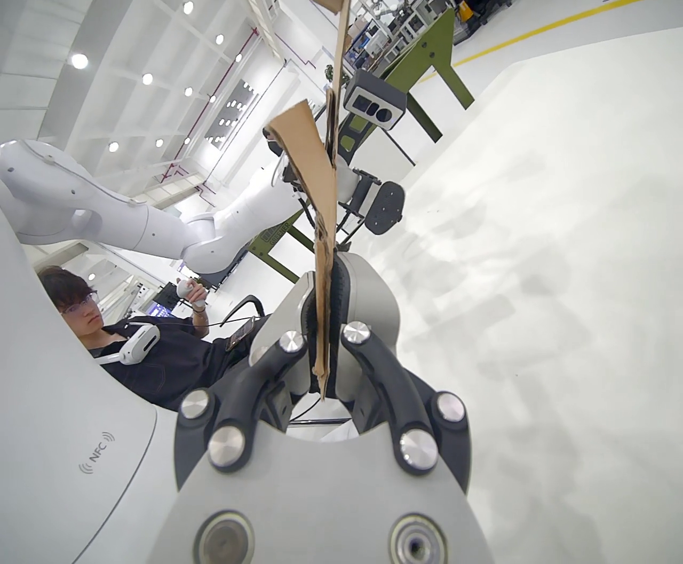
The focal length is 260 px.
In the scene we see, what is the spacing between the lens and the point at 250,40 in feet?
17.50

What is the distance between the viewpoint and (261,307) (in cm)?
115.1

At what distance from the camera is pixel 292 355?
0.08m

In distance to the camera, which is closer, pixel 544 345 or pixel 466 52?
pixel 544 345

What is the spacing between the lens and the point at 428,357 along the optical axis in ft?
0.95

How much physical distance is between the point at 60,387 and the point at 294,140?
312mm

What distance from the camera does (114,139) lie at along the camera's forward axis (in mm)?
4668

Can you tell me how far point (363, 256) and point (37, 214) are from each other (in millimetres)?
534

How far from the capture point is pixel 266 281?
11.987ft

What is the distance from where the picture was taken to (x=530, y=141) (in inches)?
13.23

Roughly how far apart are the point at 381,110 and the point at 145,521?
18.74 inches

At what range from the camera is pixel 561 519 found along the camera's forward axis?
0.446ft

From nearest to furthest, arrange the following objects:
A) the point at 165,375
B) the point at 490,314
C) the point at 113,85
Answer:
the point at 490,314 → the point at 165,375 → the point at 113,85

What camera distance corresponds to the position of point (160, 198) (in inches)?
222.12

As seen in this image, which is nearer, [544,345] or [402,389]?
[402,389]

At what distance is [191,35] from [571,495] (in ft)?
21.98

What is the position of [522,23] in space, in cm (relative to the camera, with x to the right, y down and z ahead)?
(196.8, -249.1, 221.6)

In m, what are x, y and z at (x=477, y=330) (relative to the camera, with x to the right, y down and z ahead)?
(0.157, 0.058, 0.258)

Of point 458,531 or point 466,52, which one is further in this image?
point 466,52

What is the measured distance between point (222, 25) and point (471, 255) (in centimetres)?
699.2

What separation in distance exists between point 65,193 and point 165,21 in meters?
5.59

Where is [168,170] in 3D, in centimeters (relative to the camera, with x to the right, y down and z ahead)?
(-364.2, -242.1, 588.3)

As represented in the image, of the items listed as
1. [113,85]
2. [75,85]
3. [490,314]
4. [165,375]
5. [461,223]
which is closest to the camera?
[490,314]
